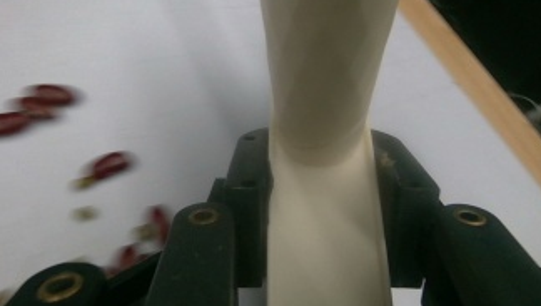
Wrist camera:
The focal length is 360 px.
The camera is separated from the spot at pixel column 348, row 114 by 0.088 m.
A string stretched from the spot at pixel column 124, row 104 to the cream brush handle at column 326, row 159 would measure 0.100 m.
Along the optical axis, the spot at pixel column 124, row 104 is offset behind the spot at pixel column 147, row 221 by 0.021 m.
